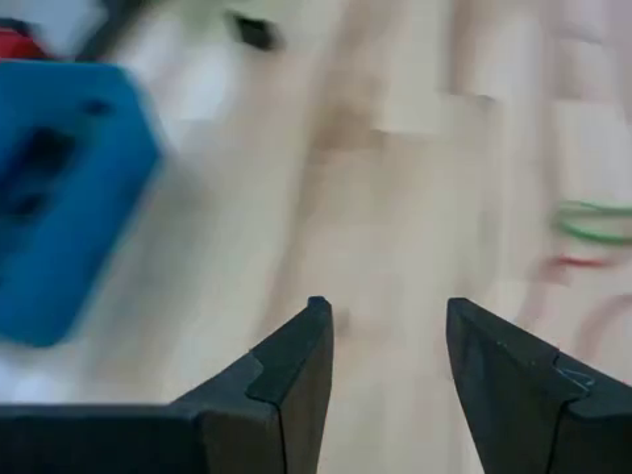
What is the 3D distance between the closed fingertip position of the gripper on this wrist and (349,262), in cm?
15.9

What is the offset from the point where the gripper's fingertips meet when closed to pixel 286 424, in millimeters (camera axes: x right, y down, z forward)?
(-24, 7, -47)

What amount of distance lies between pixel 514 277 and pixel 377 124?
0.153 metres

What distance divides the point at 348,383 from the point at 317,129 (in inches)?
7.55

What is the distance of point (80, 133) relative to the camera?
353 millimetres

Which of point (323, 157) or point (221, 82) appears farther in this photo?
point (221, 82)

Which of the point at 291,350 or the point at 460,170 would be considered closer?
the point at 291,350

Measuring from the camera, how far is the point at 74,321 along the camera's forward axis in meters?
0.271

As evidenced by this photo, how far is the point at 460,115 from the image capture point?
1.031ft

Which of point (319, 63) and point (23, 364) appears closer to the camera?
point (23, 364)

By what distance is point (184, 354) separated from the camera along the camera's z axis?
10.02 inches

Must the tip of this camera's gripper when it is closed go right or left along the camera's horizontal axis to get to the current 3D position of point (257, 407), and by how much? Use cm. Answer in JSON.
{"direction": "left", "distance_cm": 2.7}

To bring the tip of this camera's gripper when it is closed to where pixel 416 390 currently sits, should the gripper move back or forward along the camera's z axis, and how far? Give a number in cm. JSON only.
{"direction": "forward", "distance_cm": 11.2}

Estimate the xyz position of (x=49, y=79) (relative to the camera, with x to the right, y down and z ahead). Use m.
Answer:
(-0.190, -0.113, 0.321)

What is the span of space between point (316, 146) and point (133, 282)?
0.516 ft

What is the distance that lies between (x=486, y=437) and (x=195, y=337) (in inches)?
8.19

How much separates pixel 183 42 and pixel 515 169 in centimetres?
32.8

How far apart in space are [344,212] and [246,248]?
0.068 meters

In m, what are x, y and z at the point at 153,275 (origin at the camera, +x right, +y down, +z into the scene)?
(-0.105, 0.025, 0.287)

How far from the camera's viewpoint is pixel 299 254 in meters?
0.276

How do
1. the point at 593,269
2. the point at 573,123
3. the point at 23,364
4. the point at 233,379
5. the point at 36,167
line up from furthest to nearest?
the point at 36,167 > the point at 573,123 > the point at 23,364 > the point at 593,269 > the point at 233,379

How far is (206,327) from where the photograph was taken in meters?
0.261

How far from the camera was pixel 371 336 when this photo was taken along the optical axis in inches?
9.43

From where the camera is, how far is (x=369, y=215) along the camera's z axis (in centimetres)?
28.2

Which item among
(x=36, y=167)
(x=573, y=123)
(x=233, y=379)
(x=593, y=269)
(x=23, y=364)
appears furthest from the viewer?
(x=36, y=167)

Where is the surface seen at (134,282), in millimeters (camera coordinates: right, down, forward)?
(-117, 29, 287)

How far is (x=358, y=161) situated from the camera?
1.010 ft
